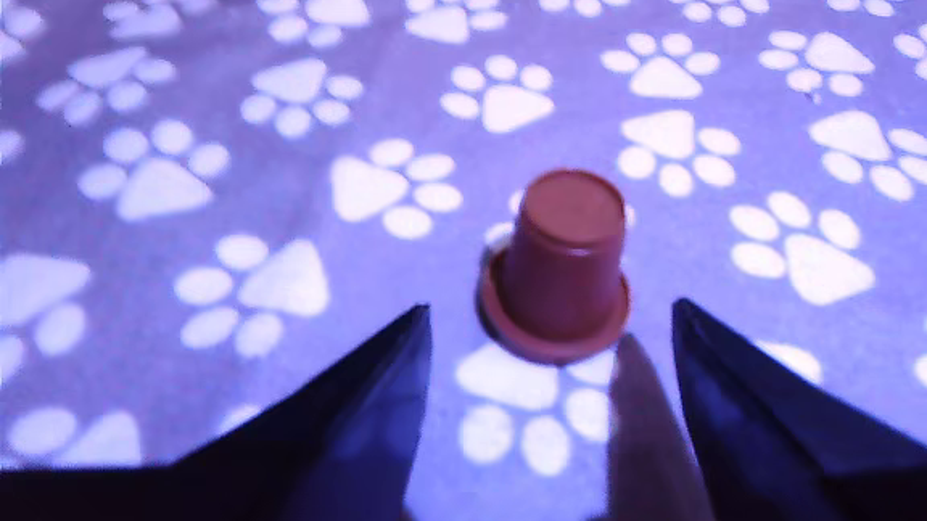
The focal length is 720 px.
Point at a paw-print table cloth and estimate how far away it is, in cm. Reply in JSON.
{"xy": [319, 8], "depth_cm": 22.9}
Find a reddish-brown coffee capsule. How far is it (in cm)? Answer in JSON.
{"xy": [552, 290], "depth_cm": 13.4}
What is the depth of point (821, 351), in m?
0.149
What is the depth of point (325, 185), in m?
0.176
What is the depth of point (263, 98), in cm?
19.8
